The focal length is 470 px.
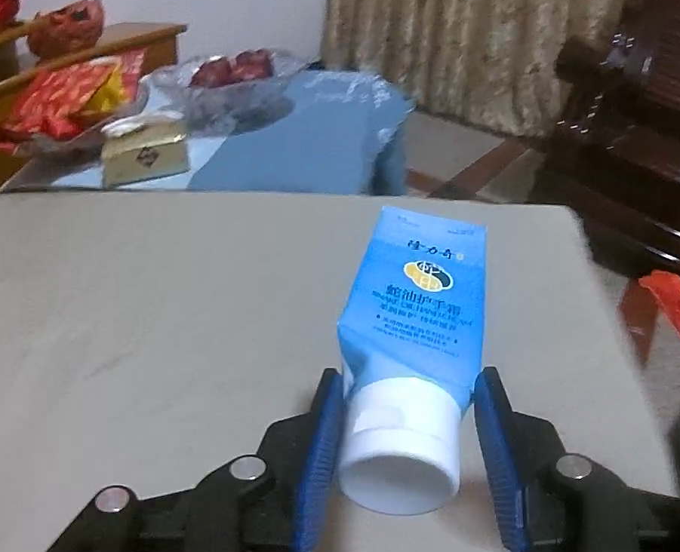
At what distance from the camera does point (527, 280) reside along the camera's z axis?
422 mm

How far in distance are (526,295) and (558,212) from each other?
7.56 inches

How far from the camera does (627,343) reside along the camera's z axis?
0.36m

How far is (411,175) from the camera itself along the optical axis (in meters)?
1.67

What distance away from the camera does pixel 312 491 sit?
8.5 centimetres

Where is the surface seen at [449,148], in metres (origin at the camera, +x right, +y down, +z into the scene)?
(0.457, -0.542, 1.876)

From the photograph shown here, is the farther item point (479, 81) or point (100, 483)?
point (479, 81)

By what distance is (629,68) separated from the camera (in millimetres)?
1332

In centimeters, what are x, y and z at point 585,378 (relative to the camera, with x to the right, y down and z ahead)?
(19.2, 8.4, 32.5)

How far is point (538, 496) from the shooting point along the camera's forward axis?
72 mm

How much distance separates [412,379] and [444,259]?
62mm

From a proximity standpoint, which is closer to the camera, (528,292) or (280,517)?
(280,517)

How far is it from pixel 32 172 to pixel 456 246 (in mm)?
712

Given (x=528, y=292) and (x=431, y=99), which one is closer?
(x=528, y=292)

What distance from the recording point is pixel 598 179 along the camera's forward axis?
1.13 metres

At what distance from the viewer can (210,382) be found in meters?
0.33

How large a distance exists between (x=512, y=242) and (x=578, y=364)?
0.580ft
